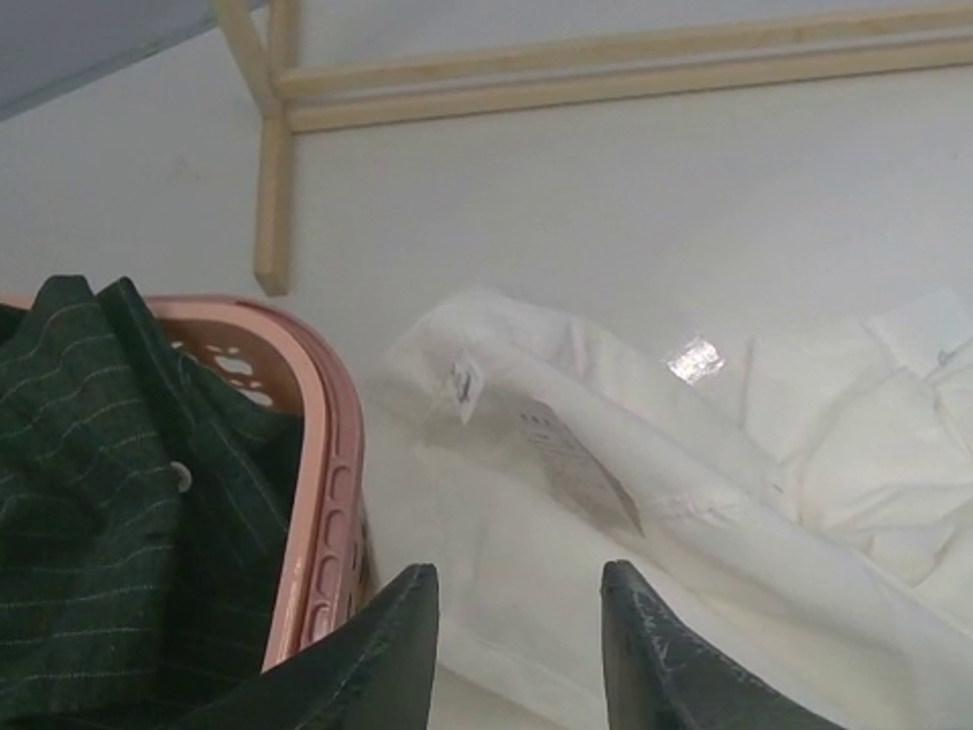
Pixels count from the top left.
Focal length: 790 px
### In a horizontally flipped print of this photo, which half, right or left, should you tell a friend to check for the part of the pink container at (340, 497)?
Right

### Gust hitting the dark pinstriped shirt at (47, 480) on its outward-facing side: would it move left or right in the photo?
Right

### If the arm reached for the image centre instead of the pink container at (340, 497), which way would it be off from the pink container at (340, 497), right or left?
Right

